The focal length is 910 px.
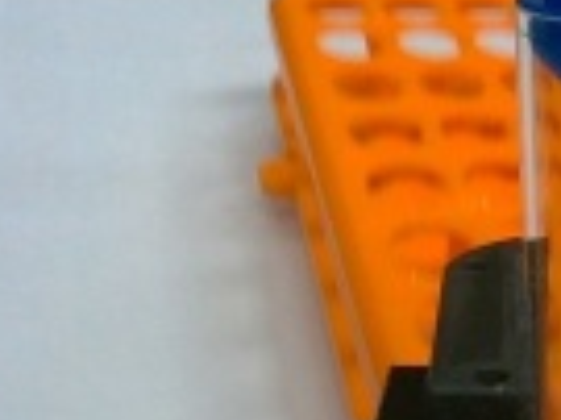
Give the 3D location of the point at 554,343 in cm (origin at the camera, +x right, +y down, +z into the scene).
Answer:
(2.5, 1.2, 8.0)

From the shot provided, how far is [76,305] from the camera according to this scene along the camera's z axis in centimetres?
24.6

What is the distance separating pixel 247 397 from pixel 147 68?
158 millimetres

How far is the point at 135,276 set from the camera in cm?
25.4

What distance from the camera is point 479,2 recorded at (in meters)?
0.286

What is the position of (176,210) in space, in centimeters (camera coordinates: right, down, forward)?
(-2.8, 0.1, 27.7)

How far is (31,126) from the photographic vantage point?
12.28 inches

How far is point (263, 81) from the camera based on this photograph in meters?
0.336

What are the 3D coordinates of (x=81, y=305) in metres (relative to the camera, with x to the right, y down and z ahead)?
(-0.048, 0.025, 0.246)

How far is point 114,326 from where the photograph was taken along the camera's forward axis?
24.0 centimetres

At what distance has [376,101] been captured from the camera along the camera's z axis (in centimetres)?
23.2

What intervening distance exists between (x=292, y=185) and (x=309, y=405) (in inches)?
2.76

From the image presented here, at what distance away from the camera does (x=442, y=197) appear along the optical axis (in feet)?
0.661

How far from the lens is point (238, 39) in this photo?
36.0 centimetres

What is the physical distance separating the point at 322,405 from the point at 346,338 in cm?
2.1
